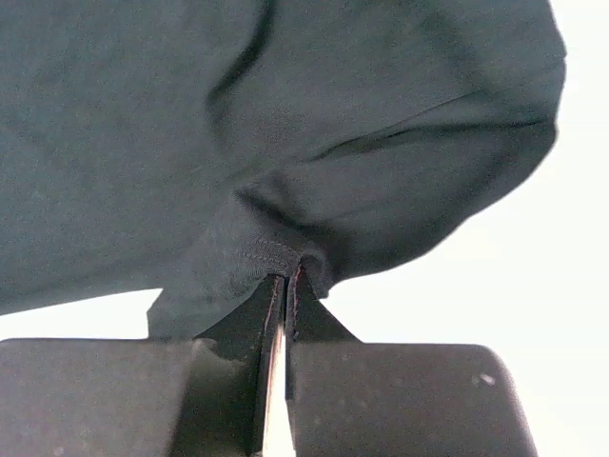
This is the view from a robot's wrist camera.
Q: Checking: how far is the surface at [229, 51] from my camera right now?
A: Maybe 183 mm.
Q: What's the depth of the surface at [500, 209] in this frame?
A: About 184 mm.
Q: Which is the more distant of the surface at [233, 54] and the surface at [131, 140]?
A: Farther: the surface at [131, 140]
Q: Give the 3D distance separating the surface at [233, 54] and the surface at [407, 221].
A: Somewhere around 121 mm.
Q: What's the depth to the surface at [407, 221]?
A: Looks like 193 mm.
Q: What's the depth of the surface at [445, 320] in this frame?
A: 206 mm.
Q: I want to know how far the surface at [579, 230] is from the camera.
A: I'd say 179 mm.
